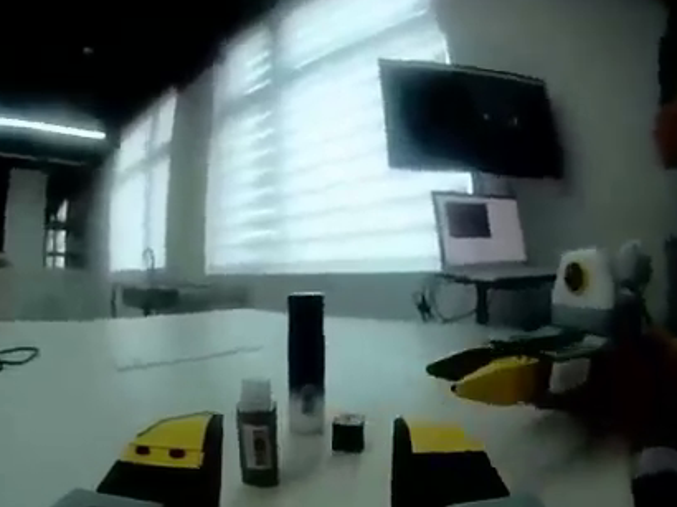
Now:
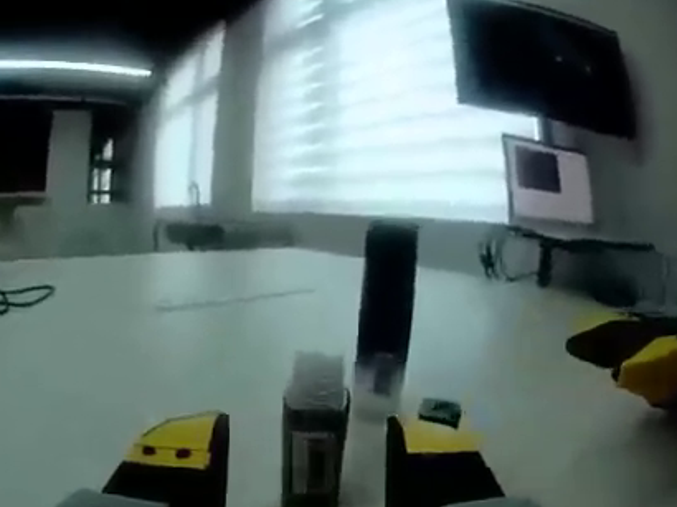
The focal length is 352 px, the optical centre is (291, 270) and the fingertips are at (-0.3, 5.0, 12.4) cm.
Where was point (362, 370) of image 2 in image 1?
[294, 398]
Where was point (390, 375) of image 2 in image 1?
[312, 399]
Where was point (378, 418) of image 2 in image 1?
[310, 432]
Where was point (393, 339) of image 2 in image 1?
[314, 373]
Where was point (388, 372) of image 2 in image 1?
[311, 397]
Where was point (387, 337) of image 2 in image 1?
[309, 373]
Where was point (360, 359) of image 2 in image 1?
[292, 390]
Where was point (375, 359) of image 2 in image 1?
[303, 389]
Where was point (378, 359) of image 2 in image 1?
[305, 389]
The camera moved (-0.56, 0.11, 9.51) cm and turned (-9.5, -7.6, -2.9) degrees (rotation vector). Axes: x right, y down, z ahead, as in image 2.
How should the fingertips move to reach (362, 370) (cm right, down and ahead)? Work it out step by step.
Match in image 1: (294, 398)
Lens distortion: too large to triangulate
Depth by eye ≈ 20.1 cm
Right of the camera ≈ 4.2 cm
Down from the camera ≈ 6.0 cm
Offset = (right, down, depth) - fingertips = (4.2, 6.0, 20.1) - (-0.3, 5.0, 12.4) = (4.5, 1.0, 7.7) cm
Would the fingertips close on that exact spot? no
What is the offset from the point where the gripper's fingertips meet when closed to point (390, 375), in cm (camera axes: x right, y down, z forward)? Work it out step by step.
Match in image 1: (312, 399)
Lens distortion: too large to triangulate
Depth by eye ≈ 19.2 cm
Right of the camera ≈ 5.7 cm
Down from the camera ≈ 6.1 cm
Offset = (right, down, depth) - fingertips = (5.7, 6.1, 19.2) - (-0.3, 5.0, 12.4) = (6.0, 1.1, 6.8) cm
Would the fingertips close on that exact spot? no
